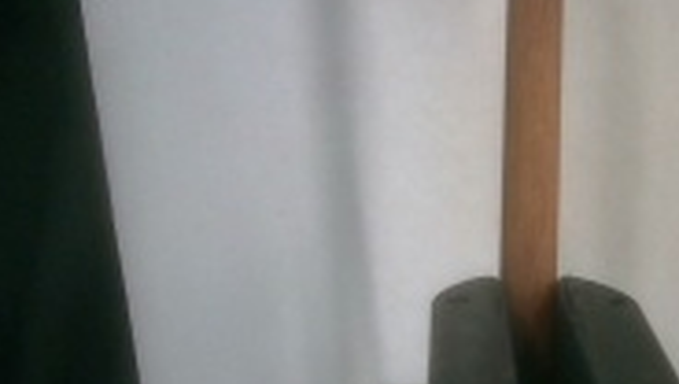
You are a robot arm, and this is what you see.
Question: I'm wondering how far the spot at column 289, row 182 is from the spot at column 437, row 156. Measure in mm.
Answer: 30 millimeters

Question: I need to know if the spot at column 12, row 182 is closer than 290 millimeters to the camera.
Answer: yes

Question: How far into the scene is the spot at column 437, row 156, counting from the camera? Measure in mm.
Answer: 163 millimeters

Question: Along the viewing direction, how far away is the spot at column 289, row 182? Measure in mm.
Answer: 161 millimeters

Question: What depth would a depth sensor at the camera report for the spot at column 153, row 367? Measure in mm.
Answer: 156 millimeters

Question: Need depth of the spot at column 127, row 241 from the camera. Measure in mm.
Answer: 158 millimeters

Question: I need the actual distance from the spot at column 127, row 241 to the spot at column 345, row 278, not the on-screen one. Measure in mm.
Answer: 41 millimeters

